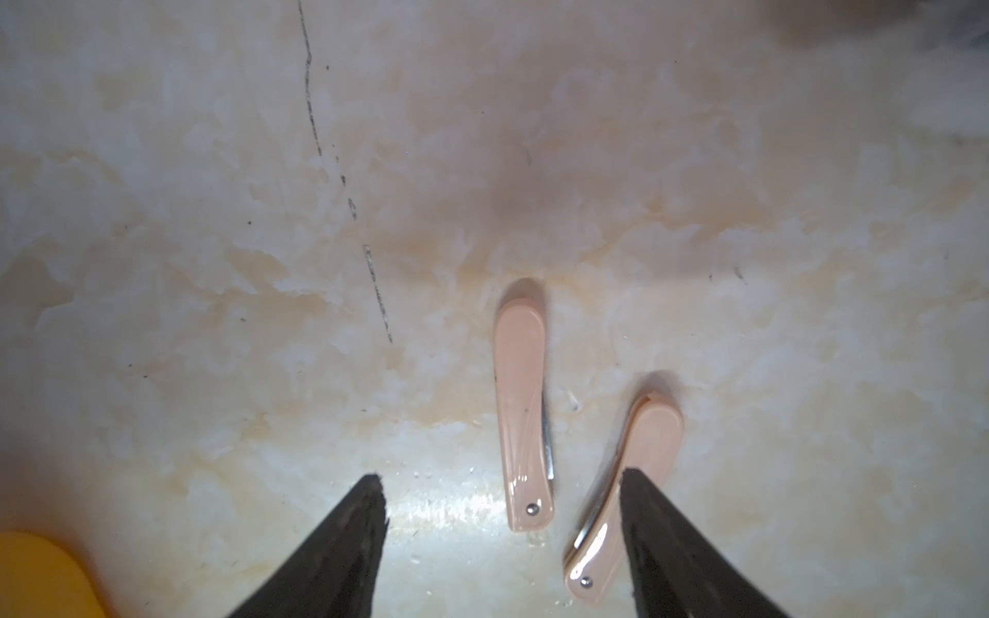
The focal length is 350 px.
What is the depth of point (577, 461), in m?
0.164
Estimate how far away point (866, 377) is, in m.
0.153
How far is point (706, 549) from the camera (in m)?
0.067
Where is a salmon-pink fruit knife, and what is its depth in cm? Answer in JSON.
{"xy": [519, 325], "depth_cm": 15.1}
